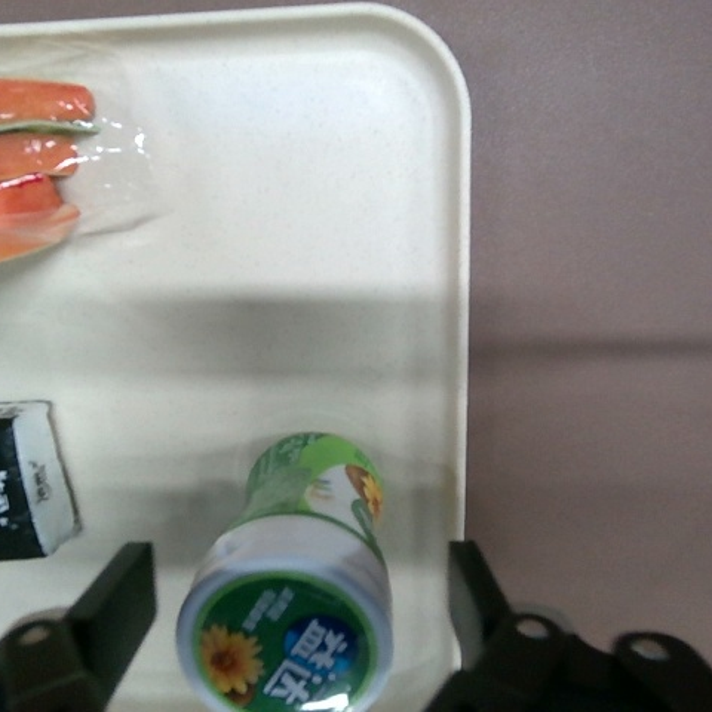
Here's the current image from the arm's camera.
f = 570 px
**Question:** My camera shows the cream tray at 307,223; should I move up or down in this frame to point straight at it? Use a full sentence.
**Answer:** To aim directly at the cream tray at 307,223, the end effector must shift, in its own camera frame, up.

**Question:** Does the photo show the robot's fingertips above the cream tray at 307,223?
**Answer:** No.

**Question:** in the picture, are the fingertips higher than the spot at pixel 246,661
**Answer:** Yes.

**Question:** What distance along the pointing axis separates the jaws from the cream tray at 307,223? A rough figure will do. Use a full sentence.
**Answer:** The gripper's remaining advance to be level with the cream tray at 307,223 is 5 cm.

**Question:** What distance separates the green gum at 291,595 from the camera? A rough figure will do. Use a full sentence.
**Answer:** Seen from the camera, the green gum at 291,595 lies at a depth of 13 cm.

